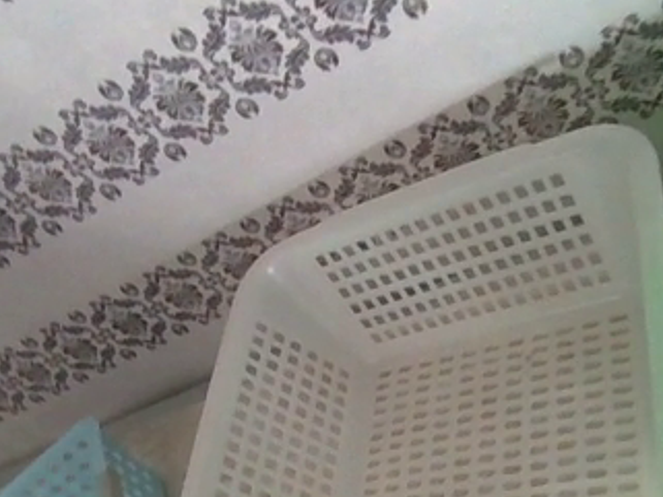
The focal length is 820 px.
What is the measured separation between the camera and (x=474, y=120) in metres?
0.51

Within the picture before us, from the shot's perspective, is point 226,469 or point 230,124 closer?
point 226,469

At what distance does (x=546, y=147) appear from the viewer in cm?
43.1

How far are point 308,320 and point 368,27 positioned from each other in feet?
0.60

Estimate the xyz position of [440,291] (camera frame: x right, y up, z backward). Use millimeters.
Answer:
(68, -28, -505)

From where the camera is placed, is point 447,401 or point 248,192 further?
point 248,192

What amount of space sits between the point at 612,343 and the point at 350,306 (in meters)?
0.17

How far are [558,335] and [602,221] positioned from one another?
0.08m

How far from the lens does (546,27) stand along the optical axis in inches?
18.44

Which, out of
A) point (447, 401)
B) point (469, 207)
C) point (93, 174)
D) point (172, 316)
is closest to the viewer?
point (469, 207)

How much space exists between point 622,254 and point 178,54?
0.904 feet

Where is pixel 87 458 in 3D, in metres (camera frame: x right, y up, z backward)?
(-0.183, -0.158, -0.596)

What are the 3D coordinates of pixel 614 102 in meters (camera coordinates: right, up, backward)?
(0.170, 0.087, -0.499)

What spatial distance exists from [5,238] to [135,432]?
0.20 meters

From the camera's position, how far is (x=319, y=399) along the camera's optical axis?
0.51m

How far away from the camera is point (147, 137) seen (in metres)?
0.53

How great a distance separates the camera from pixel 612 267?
1.493 ft

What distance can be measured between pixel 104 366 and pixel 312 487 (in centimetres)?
29.0

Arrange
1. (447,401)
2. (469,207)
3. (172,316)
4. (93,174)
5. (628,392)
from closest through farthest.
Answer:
(628,392) → (469,207) → (447,401) → (93,174) → (172,316)

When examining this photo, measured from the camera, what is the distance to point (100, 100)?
508 mm

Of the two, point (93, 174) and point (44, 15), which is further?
point (93, 174)

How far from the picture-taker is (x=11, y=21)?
1.555 ft

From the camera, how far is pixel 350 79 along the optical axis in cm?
49.5
